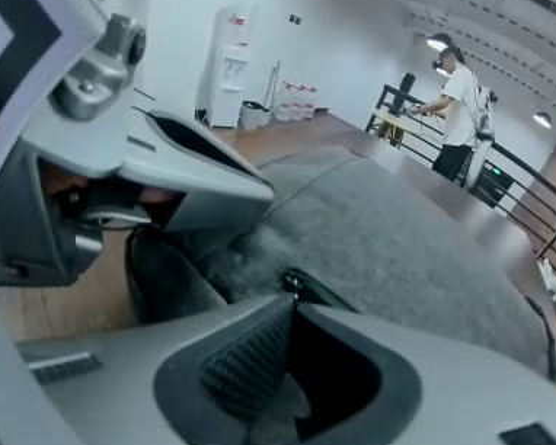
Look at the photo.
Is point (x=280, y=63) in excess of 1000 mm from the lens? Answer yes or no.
yes
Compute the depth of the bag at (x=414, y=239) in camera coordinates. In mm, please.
I'd say 146 mm.
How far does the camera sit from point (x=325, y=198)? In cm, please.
It's roughly 16.6 cm from the lens.
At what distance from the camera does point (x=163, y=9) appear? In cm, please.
110.8 cm from the camera.
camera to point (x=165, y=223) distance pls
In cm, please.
9.5 cm from the camera.
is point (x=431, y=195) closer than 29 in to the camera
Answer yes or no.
yes
